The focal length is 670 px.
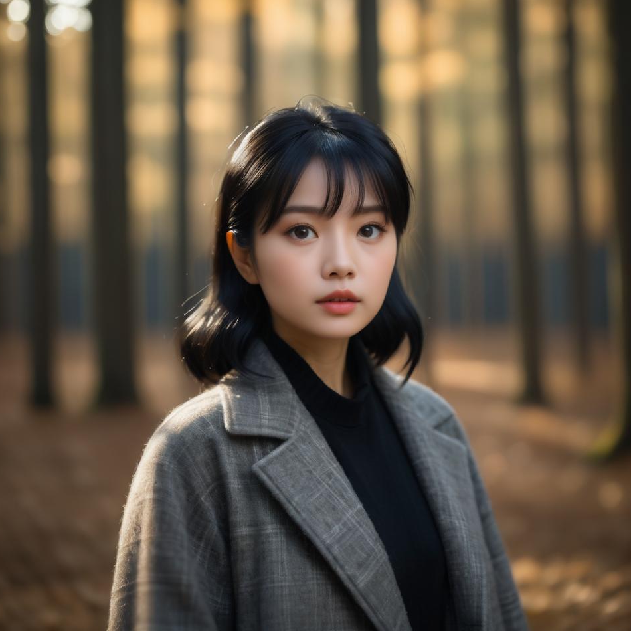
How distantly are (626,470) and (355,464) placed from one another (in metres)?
5.81

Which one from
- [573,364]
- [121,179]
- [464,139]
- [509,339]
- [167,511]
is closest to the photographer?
[167,511]

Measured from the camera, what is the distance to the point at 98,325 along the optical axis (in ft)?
29.5

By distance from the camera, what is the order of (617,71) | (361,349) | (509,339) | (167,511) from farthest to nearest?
(509,339) > (617,71) > (361,349) > (167,511)

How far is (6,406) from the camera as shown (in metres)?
10.2

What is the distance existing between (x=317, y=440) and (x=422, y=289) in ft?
37.7

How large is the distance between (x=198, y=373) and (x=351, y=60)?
41.7ft

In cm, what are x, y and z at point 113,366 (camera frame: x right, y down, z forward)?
(-265, 67, 886)

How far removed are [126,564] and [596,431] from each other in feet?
26.6

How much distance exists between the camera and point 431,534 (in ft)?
5.58

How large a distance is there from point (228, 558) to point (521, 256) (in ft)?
28.1

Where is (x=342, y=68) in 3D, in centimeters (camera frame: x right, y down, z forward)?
(64, -590, 1604)

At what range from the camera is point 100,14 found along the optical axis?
8505 mm

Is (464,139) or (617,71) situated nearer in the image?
(617,71)

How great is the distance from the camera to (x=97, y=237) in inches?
345

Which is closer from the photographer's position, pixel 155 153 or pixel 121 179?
pixel 121 179

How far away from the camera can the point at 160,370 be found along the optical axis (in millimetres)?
16875

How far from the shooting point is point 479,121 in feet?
60.3

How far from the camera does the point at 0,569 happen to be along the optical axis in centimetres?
489

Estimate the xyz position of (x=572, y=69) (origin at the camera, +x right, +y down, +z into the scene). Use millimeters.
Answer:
(4086, -3916, 10679)

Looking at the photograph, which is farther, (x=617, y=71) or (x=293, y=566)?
(x=617, y=71)

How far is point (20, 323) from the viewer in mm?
24157

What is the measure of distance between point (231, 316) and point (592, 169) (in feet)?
57.8
